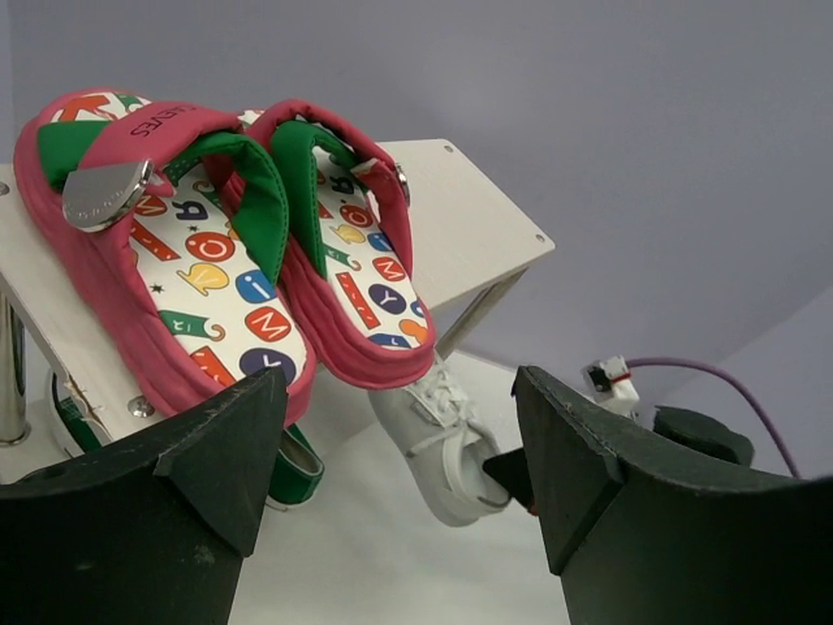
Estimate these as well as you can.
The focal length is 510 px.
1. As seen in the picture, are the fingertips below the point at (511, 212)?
yes
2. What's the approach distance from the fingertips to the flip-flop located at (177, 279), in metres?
~0.089 m
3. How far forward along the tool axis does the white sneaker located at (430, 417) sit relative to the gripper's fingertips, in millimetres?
~166 mm
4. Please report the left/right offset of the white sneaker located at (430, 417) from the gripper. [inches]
0.7 in to the right
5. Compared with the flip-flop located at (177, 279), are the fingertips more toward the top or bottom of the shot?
bottom
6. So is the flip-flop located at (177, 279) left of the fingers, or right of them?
left
